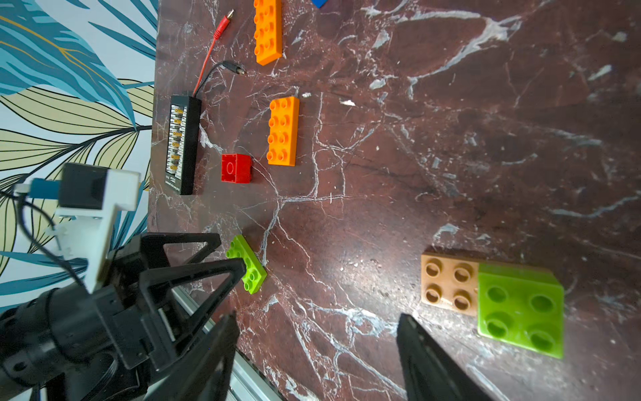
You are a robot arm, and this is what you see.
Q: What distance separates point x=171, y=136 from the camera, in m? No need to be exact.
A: It's about 0.38 meters away.
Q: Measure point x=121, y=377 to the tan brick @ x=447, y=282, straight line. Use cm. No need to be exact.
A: My estimate is 37 centimeters.
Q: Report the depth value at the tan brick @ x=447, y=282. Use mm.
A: Roughly 145 millimeters.
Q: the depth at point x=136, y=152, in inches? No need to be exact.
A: I'd say 20 inches.
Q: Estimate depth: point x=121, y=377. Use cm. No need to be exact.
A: Looks like 27 centimeters.
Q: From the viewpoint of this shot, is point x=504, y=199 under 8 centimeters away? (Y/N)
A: N
